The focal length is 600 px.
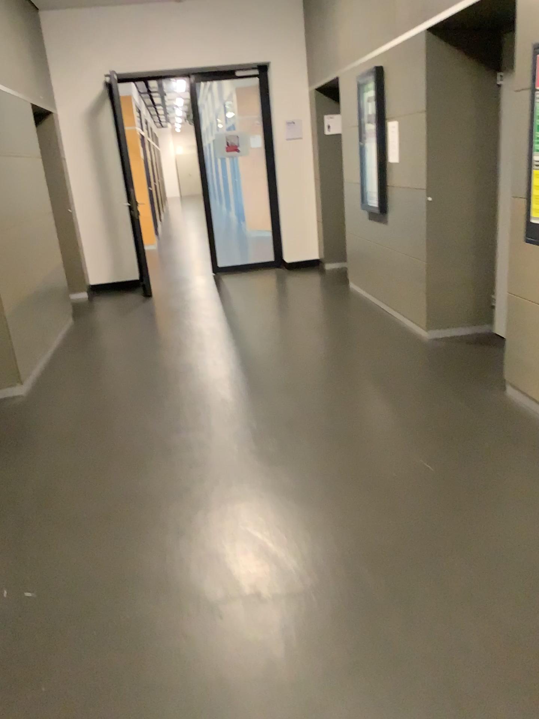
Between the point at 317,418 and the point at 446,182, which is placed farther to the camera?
the point at 446,182

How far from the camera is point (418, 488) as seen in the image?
2586mm

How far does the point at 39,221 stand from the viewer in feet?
15.9

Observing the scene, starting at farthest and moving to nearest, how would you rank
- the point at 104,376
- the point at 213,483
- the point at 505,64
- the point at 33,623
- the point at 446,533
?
the point at 104,376 → the point at 505,64 → the point at 213,483 → the point at 446,533 → the point at 33,623

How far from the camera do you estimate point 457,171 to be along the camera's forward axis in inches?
161

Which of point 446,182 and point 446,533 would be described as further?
point 446,182

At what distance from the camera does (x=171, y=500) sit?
269 centimetres

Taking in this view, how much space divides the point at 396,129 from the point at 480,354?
5.99 ft

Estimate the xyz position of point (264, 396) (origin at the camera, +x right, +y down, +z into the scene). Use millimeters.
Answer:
(-28, 280, 3760)

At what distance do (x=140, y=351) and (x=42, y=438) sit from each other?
1.52 meters

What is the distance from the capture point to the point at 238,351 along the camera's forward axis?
4.64 meters

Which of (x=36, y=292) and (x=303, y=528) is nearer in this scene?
(x=303, y=528)

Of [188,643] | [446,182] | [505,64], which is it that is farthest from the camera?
[446,182]

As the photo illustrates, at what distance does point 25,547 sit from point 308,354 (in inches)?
98.7

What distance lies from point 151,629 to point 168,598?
143 millimetres

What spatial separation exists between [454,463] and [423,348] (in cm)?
173

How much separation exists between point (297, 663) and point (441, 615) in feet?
1.58

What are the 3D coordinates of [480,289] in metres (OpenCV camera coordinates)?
(1.57, -0.46, 4.41)

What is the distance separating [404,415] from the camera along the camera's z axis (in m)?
3.31

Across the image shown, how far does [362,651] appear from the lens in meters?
1.77

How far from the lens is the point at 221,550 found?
2.30m

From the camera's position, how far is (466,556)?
83.9 inches

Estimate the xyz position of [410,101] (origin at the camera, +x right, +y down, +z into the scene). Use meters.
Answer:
(1.00, -1.78, 4.22)
